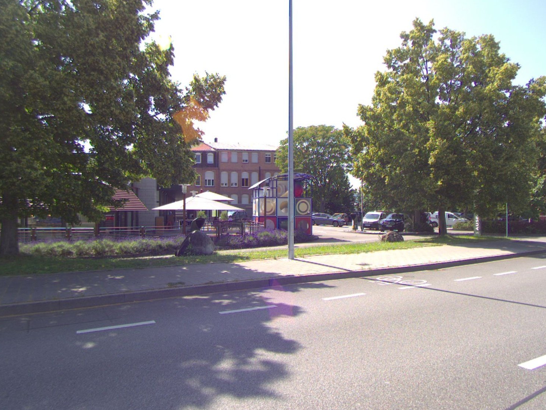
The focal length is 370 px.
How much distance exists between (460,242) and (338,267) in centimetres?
949

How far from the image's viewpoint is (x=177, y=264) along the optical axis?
28.6 feet

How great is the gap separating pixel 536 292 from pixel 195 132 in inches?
332

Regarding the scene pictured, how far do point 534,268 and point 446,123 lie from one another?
8.39m

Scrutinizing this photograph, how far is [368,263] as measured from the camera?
9.87m

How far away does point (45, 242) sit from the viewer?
1480 centimetres

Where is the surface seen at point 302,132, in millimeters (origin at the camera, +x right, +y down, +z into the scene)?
(4454, -10735, 56277)

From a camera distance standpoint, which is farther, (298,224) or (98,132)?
(298,224)

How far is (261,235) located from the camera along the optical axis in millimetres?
19600

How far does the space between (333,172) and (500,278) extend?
47.2m

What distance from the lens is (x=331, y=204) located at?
64.4 metres

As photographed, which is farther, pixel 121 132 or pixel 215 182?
pixel 215 182

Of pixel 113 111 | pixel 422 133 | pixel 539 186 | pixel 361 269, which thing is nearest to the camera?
pixel 113 111

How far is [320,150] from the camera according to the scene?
5475cm

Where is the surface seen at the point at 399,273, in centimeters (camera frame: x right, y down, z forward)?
(311, 162, 925)

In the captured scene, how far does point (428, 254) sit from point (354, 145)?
34.6 feet

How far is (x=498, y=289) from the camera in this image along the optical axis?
742 centimetres

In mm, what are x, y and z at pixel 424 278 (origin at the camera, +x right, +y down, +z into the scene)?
(3349, 1567, 8356)

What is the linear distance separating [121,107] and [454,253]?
1093 cm

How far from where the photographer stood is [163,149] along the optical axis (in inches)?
391

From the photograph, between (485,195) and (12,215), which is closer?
(12,215)

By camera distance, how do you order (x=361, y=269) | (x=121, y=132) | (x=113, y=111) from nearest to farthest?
(x=113, y=111)
(x=361, y=269)
(x=121, y=132)

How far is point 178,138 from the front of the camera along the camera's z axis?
33.9ft
